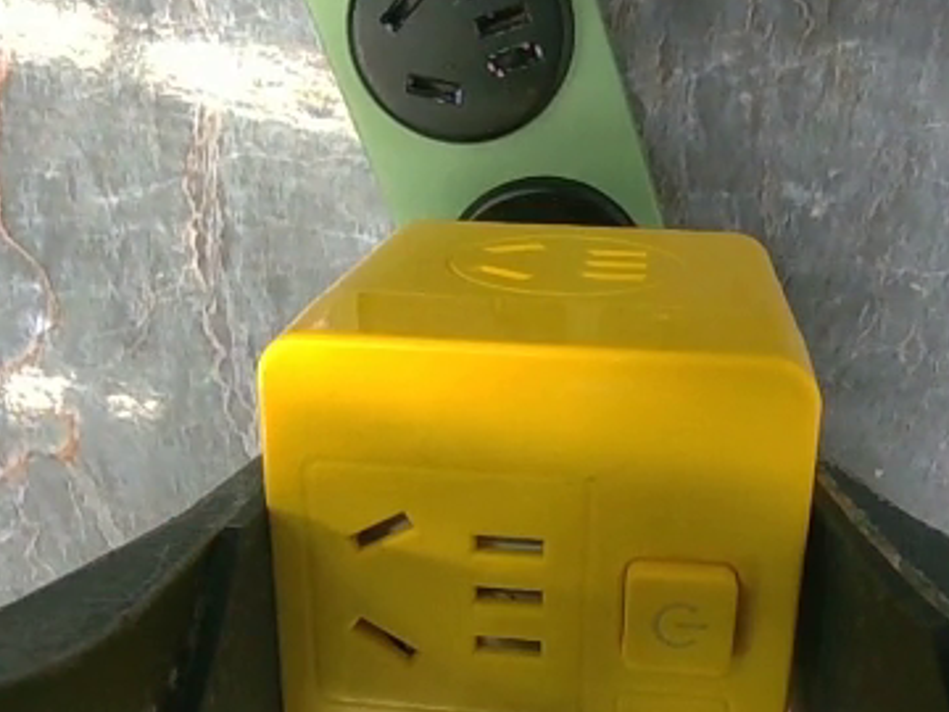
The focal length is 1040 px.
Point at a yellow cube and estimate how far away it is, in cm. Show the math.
Position in the image: (541, 436)
Edge pixels: (268, 494), (804, 536)
Apparent size = √((804 − 268)² + (536 − 494)²) = 538 px
Real size ≈ 5.7 cm
Depth = focal length × real size / apparent size = 1040 × 5.7 / 538 = 11.0 cm
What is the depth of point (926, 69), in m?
0.198
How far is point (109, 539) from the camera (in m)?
0.245
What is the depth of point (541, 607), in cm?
11.1
